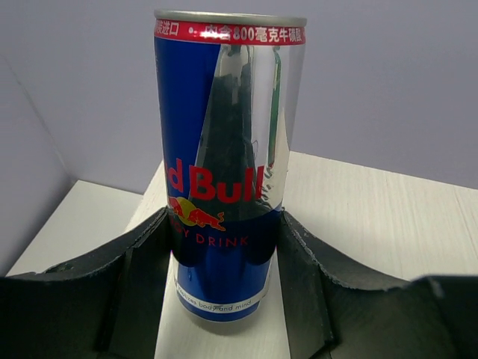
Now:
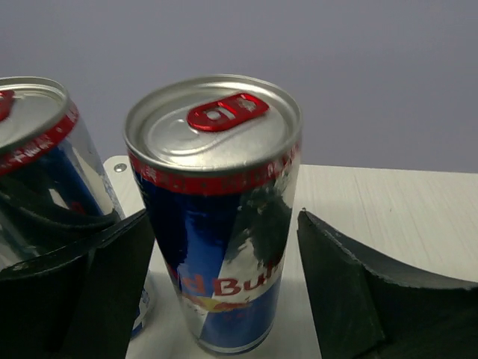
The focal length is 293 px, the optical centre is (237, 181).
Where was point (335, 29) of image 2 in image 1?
[456, 12]
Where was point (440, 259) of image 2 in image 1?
out of view
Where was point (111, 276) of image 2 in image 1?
on the gripper
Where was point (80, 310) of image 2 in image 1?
on the gripper
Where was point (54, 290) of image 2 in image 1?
on the gripper
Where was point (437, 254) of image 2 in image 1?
out of view
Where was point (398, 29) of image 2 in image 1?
out of view
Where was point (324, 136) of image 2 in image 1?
[395, 131]
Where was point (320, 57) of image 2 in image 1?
[423, 44]
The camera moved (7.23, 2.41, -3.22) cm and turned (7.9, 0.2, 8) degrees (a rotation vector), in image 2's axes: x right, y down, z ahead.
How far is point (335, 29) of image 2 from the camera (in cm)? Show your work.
In image 1: (456, 12)
Lens distortion: small
With the camera's turn undone = (456, 12) rotated by (-7.9, -0.2, -8) degrees = (418, 37)
Parallax in x = 418 - 335 = 83 px
Pixels from centre = 418 - 237 = 181 px
Depth = (focal length × move right - pixels from centre × move ahead) / parallax = (293 × 7.23 - 181 × (-3.22)) / 83 = (2118.39 - (-582.82)) / 83 = 2701.21 / 83 = 32.5 cm
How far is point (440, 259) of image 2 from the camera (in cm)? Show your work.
In image 1: out of view, so can't triangulate
Depth ≈ 20.0 cm
